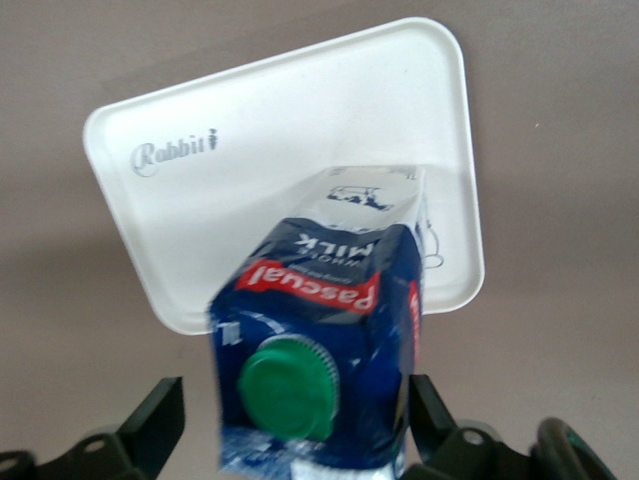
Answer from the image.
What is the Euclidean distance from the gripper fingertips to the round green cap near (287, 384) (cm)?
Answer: 3.3 cm
